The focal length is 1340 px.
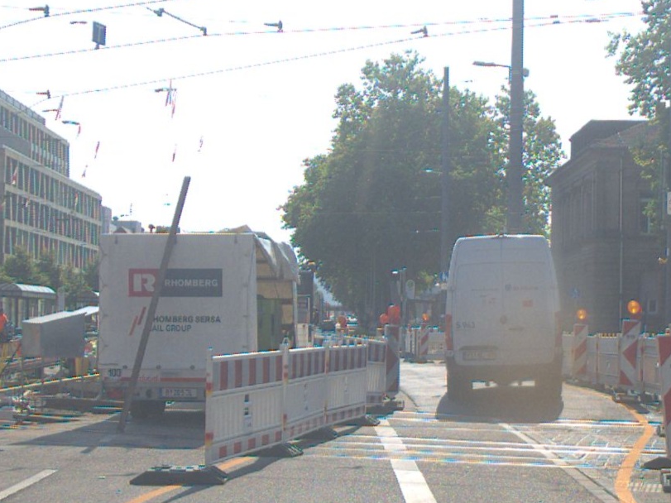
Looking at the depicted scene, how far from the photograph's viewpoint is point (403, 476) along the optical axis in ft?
39.5

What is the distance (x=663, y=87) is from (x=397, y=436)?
50842mm

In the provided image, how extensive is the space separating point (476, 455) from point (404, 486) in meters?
2.52

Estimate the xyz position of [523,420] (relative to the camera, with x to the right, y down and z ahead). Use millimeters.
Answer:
(2690, 2309, 19001)

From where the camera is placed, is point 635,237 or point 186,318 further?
point 635,237

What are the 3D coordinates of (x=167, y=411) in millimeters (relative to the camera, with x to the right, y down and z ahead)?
(-2598, 2362, 20649)

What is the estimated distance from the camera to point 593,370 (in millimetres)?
28240

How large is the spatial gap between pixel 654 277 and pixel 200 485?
59279 millimetres

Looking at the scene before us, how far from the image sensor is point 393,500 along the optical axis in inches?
421

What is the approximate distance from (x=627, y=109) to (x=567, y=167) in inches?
392

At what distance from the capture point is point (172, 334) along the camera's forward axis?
17.2 m

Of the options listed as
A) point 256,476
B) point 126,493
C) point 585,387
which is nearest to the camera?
point 126,493

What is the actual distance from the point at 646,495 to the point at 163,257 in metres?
8.02

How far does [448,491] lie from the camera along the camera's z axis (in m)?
11.2

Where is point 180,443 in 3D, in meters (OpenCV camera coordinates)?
(-1.74, 2.07, 15.05)

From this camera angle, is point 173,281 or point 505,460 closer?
point 505,460

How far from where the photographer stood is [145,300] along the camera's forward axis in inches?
679

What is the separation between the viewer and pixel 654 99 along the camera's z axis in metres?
66.3

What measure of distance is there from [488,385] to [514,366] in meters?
1.23

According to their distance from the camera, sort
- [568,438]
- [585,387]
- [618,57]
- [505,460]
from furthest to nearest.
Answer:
[618,57], [585,387], [568,438], [505,460]

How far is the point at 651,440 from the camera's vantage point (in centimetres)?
1546

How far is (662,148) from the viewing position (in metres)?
65.0
